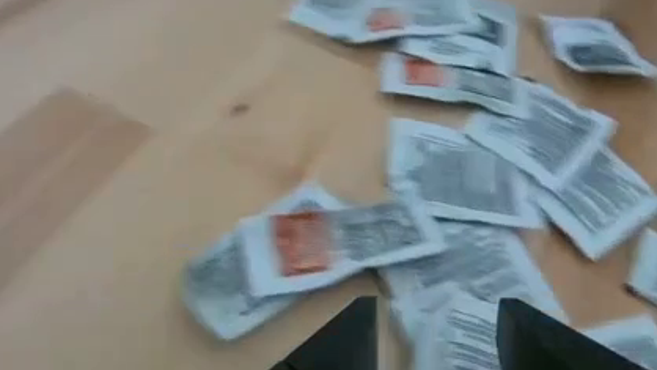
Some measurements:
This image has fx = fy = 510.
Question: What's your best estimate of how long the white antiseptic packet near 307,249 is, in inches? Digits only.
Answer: 2.4

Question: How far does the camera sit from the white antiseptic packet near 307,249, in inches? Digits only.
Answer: 6.2

